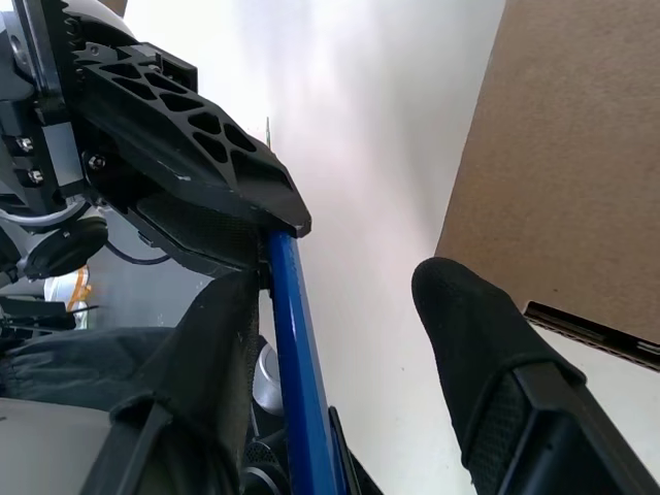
Input: In this picture, how far from the camera is the cutter at x=300, y=352?
Output: 86 mm.
Input: How far into the scene is point x=47, y=222, counting from the camera?
Output: 239 mm.
Input: i need the depth for point x=197, y=319
Output: 73 mm.
Input: Which sits closer to the camera, point x=373, y=118 or point x=118, y=19, in this frame?
Output: Point x=118, y=19.
Input: Between point x=141, y=100 and point x=197, y=319, how far is it?
Output: 60 mm.
Input: Can you estimate how far point x=118, y=19 is from the cutter at x=300, y=352?
Output: 154 mm.
Input: How far from the camera would you say point x=141, y=100 is?
Output: 99 mm.
Input: How far away does point x=453, y=320 sit from the point where this was shot?
Output: 79 mm.
